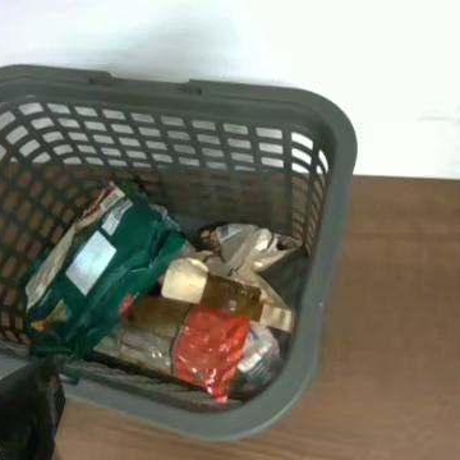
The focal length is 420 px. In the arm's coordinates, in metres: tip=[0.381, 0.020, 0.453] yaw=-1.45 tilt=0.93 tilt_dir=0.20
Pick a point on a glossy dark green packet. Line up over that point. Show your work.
Glossy dark green packet: at (124, 247)
Spot straight below the gripper: (306, 440)
Error right in the picture ≈ -0.185 m
Error up in the picture ≈ 0.178 m
Picture right, in the arm's axes = (cos(yaw), sin(yaw)) = (cos(-1.45), sin(-1.45)) = (0.121, -0.993)
Picture up, in the arm's axes = (-sin(yaw), cos(yaw)) = (0.993, 0.121)
Move = error right * picture right + error up * picture up = -0.185 * (0.121, -0.993) + 0.178 * (0.993, 0.121) = (0.154, 0.205) m
New position = tip + move = (0.381, 0.020) + (0.154, 0.205) = (0.535, 0.225) m
Length of the move = sqrt(0.154^2 + 0.205^2) = 0.256 m
Lined up to begin with (within 0.02 m)? 0.256 >= 0.02, so no
